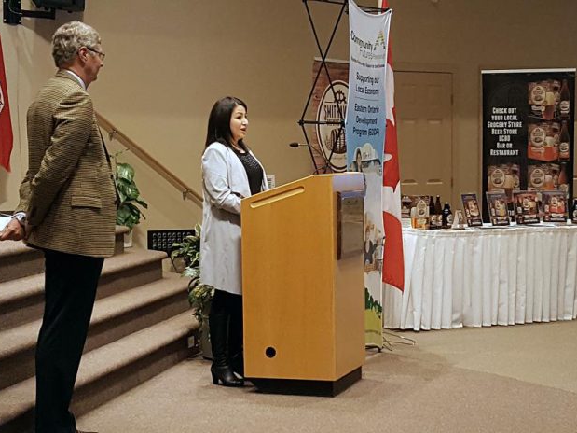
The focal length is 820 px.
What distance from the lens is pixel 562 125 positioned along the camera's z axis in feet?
21.9

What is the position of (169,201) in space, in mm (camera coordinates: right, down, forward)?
(-928, -120, 6344)

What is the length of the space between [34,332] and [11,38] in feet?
9.40

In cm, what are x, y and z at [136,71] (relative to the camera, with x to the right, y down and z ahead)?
(-115, -110, 619)

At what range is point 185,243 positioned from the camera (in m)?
5.08

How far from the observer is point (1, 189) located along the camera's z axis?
19.2ft

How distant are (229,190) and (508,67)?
182 inches

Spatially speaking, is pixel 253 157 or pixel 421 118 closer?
pixel 253 157

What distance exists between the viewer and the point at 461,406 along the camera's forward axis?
3786 mm

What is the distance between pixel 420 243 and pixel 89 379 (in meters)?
2.58

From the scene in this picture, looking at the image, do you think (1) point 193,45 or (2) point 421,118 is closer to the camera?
(1) point 193,45

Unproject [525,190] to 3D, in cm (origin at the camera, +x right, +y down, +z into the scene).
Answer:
(180, -20, 623)

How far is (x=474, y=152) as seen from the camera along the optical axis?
7765mm

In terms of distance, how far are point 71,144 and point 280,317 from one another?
1513mm

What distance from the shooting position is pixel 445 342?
523 centimetres

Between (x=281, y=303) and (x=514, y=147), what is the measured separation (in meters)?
3.38

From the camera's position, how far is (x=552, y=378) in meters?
4.33

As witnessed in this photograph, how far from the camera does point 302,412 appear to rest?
3698mm

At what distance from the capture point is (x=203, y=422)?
140 inches

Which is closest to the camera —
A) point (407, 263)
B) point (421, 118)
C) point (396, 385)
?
point (396, 385)

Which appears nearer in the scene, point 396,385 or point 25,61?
point 396,385

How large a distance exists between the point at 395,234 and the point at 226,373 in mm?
1486

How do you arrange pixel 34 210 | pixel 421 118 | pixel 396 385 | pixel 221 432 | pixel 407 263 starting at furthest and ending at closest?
pixel 421 118, pixel 407 263, pixel 396 385, pixel 221 432, pixel 34 210
